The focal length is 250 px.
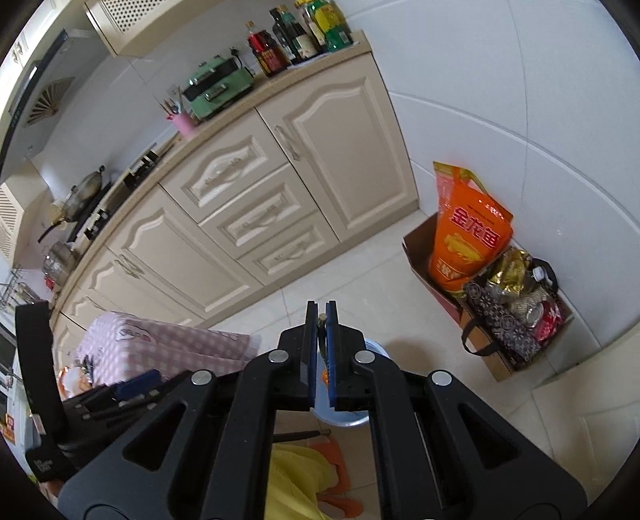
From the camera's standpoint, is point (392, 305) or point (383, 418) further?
point (392, 305)

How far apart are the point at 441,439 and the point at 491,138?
1.862 feet

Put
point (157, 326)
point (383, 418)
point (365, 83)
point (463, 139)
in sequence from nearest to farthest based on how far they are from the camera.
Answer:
point (383, 418), point (157, 326), point (463, 139), point (365, 83)

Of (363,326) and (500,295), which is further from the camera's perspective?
(363,326)

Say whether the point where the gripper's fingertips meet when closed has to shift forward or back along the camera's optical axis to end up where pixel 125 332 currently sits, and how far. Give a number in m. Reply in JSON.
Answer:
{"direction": "forward", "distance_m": 0.170}

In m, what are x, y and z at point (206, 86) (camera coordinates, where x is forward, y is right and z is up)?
(0.623, -0.378, 0.528)

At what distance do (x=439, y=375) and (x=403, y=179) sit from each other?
0.99 meters

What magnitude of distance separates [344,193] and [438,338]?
632 mm

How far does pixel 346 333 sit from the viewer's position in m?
0.10

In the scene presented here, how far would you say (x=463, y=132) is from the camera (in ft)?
1.59

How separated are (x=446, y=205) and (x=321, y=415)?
0.66 meters

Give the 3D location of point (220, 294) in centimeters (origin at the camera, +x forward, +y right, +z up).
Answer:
(107.9, -47.3, -22.6)

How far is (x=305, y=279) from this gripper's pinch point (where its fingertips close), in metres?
1.03

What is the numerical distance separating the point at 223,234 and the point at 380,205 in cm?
64.3

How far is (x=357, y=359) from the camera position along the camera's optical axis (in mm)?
76

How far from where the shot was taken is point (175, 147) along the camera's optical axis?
80.4cm

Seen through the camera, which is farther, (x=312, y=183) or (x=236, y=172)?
(x=312, y=183)

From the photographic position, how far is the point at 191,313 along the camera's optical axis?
1.11 meters

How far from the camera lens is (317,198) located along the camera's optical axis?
904 millimetres

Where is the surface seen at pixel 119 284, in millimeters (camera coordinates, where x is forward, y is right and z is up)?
(850, -935, -177)

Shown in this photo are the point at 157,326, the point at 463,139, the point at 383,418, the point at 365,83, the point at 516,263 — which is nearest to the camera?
the point at 383,418

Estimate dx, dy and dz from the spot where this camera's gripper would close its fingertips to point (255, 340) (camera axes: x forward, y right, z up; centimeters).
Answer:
(42.5, -16.1, -19.2)

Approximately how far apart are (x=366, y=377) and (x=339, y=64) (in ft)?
2.63

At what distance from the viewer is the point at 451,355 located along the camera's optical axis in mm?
675

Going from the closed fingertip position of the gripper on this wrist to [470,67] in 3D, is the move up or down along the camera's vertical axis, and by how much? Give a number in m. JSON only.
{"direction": "up", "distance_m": 0.388}

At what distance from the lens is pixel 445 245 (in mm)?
676

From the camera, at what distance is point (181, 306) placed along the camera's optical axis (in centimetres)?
105.4
